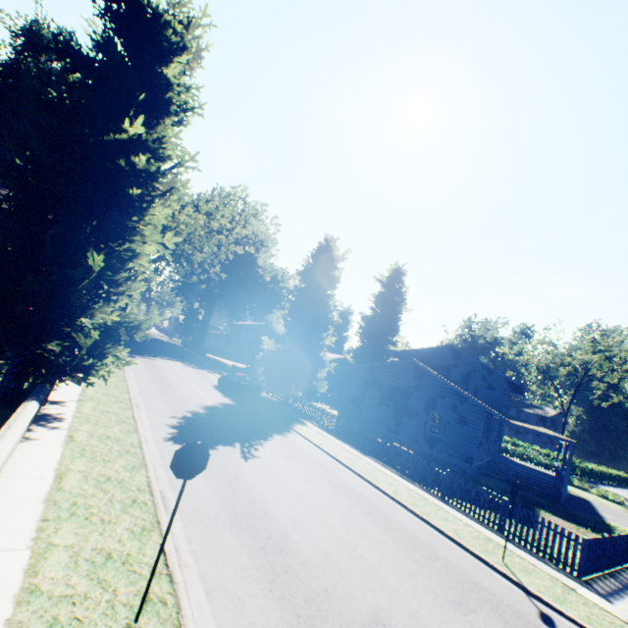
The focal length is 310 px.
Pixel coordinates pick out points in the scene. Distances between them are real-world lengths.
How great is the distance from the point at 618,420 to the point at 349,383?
90191mm

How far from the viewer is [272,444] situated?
14523 millimetres

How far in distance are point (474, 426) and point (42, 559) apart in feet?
71.2

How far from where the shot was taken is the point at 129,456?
8.65 m

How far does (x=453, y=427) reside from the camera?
69.0 ft

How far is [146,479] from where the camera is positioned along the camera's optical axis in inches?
305

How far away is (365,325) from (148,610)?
5224cm

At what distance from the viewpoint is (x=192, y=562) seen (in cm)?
564

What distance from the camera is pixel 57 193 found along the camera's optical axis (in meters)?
10.0

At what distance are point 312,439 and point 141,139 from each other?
51.2ft

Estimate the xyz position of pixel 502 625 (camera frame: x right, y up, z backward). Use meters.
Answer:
(3.97, -6.55, -6.60)

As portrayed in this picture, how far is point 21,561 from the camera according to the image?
447 cm

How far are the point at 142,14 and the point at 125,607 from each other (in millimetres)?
16079

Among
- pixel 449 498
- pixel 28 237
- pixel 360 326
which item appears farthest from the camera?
pixel 360 326

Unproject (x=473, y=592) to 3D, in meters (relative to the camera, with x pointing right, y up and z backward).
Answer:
(3.81, -6.65, -7.50)

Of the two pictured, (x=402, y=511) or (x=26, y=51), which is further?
(x=26, y=51)

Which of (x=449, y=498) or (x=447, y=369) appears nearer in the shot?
(x=449, y=498)

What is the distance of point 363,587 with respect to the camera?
6.41m

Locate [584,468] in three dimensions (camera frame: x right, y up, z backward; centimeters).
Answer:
(3995, -2284, -4641)

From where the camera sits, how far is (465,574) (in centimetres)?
822

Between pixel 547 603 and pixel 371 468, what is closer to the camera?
pixel 547 603

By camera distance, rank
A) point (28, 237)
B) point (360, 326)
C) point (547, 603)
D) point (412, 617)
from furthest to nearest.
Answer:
1. point (360, 326)
2. point (28, 237)
3. point (547, 603)
4. point (412, 617)

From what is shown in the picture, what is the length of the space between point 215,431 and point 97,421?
15.3ft
